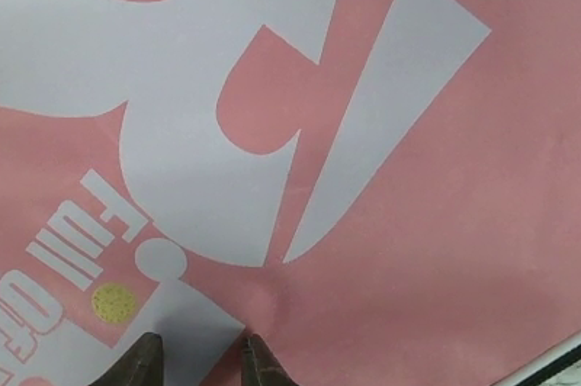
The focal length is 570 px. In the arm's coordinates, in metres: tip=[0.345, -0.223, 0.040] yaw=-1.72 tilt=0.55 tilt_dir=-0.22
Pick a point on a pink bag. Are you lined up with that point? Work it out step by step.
Pink bag: pixel (349, 141)
Going straight down, the gripper lands at: (201, 338)
Error right in the image ≈ 0.037 m
Error up in the image ≈ 0.051 m
Image right, in the arm's axes = (cos(yaw), sin(yaw)) = (cos(-1.72), sin(-1.72)) = (-0.149, -0.989)
Image up, in the arm's axes = (-sin(yaw), cos(yaw)) = (0.989, -0.149)
Move = error right × image right + error up × image up = 0.037 × (-0.149, -0.989) + 0.051 × (0.989, -0.149) = (0.045, -0.044) m
Target = tip + move = (0.345, -0.223) + (0.045, -0.044) = (0.390, -0.267) m
Distance to move = √(0.045² + (-0.044)²) = 0.063 m
Lined up (within 0.02 m)? 0.063 ≥ 0.02, so no
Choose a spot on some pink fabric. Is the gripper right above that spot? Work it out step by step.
Pink fabric: pixel (478, 253)
Going straight down, the gripper lands at: (201, 338)
Error right in the image ≈ 0.070 m
Error up in the image ≈ 0.024 m
Image right, in the arm's axes = (cos(yaw), sin(yaw)) = (cos(-1.72), sin(-1.72)) = (-0.149, -0.989)
Image up, in the arm's axes = (-sin(yaw), cos(yaw)) = (0.989, -0.149)
Move = error right × image right + error up × image up = 0.070 × (-0.149, -0.989) + 0.024 × (0.989, -0.149) = (0.013, -0.073) m
Target = tip + move = (0.345, -0.223) + (0.013, -0.073) = (0.358, -0.296) m
Distance to move = √(0.013² + (-0.073)²) = 0.074 m
Lined up (within 0.02 m)? 0.074 ≥ 0.02, so no
